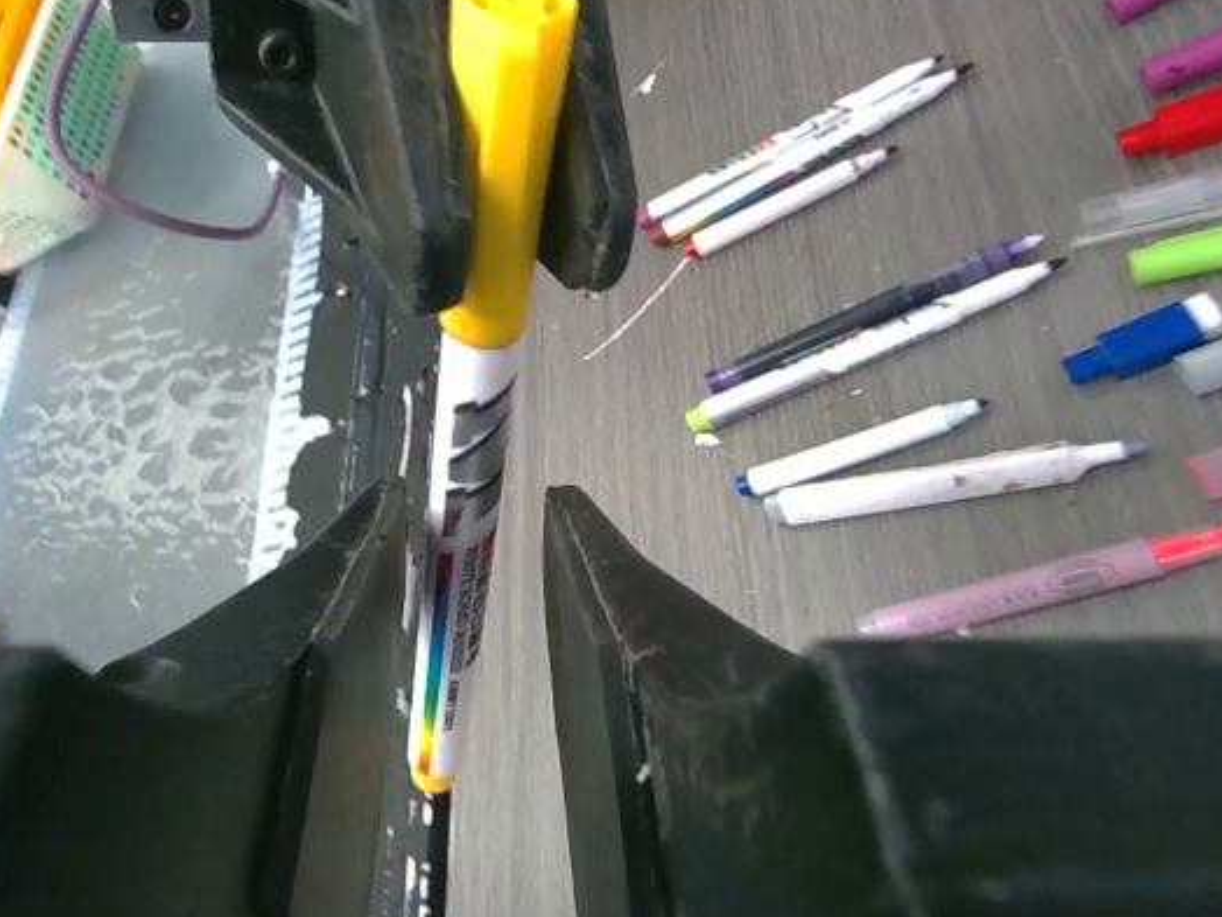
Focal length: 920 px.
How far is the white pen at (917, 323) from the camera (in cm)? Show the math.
Physical size ≈ 13.3 cm
Edge pixels: (690, 422), (1064, 260)
Size in the image = √((1064 − 690)² + (422 − 260)²) = 408 px
Depth = focal length × physical size / size in the image = 920 × 13.3 / 408 = 30.0 cm
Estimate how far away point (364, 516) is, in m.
0.123
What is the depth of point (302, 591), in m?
0.095
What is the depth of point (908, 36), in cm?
36.3
